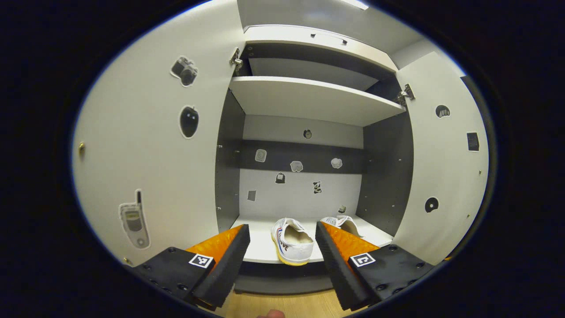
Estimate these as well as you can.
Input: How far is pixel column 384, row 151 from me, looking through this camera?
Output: about 391 millimeters
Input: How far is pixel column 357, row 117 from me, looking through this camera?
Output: about 433 millimeters
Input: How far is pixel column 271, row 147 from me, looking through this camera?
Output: about 516 millimeters
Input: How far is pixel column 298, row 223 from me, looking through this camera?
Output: about 328 millimeters
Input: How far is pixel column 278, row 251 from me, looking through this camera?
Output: about 257 millimeters
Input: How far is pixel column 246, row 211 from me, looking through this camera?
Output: about 526 millimeters
